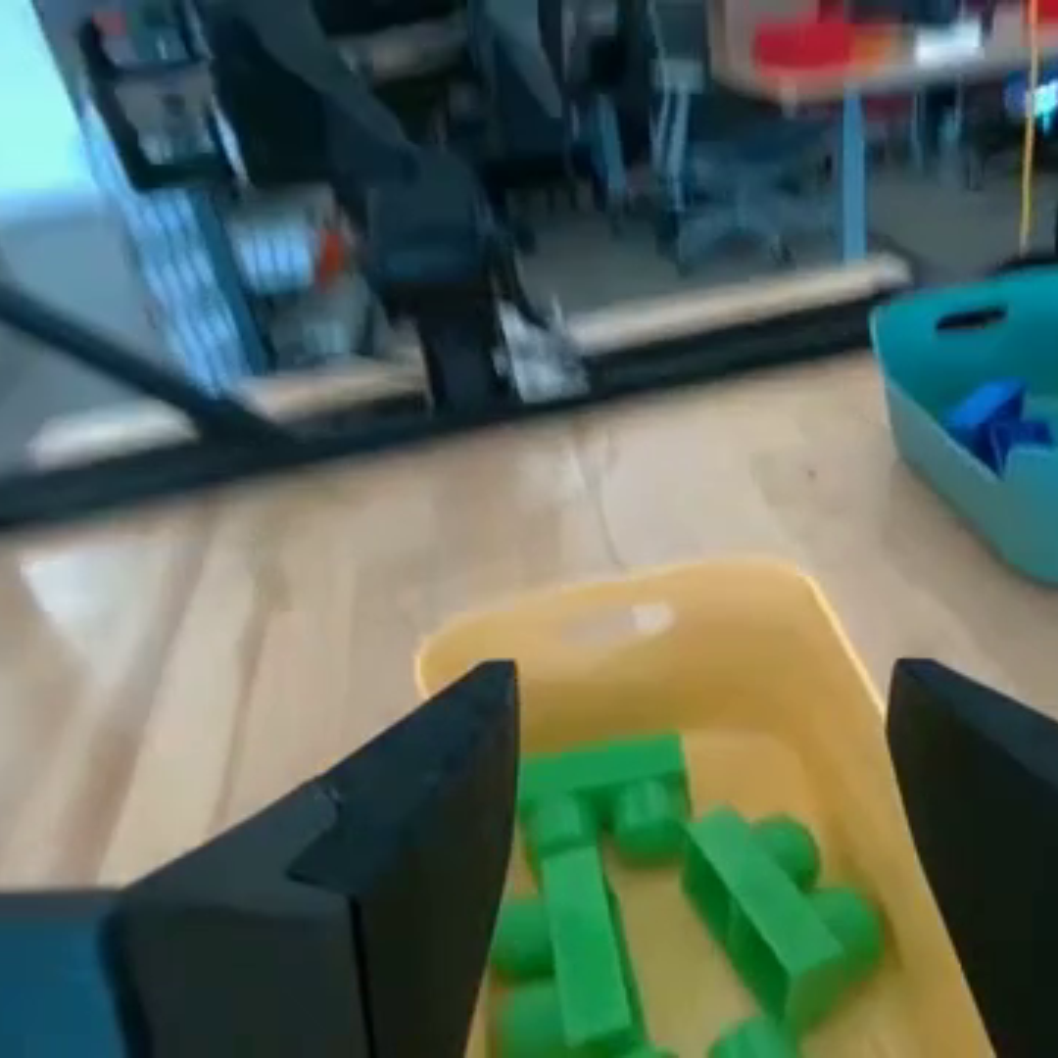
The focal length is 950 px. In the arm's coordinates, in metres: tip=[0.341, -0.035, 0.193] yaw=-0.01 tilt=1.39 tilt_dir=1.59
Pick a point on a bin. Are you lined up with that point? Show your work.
Bin: at (639, 621)
Where the gripper would land if lowered vertically: below the image
Gap right in the image ≈ -0.023 m
Gap up in the image ≈ 0.197 m
Image right, in the arm's axes = (cos(yaw), sin(yaw)) = (cos(-0.01), sin(-0.01)) = (1.000, -0.010)
Image up, in the arm's axes = (-sin(yaw), cos(yaw)) = (0.010, 1.000)
Move = gap right * image right + gap up * image up = -0.023 * (1.000, -0.010) + 0.197 * (0.010, 1.000) = (-0.021, 0.197) m
Target = tip + move = (0.341, -0.035) + (-0.021, 0.197) = (0.320, 0.162) m
Length of the move = sqrt((-0.021)^2 + 0.197^2) = 0.198 m
Lined up (within 0.02 m)? 0.198 >= 0.02, so no
